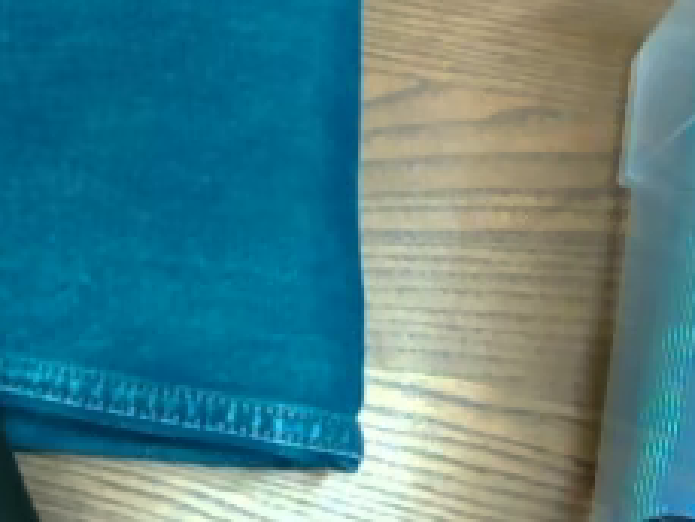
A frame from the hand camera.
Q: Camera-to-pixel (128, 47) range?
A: About 32.1 cm
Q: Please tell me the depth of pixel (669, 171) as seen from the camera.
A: About 37.9 cm
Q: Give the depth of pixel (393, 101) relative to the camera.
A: About 40.2 cm
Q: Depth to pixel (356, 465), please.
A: About 32.1 cm
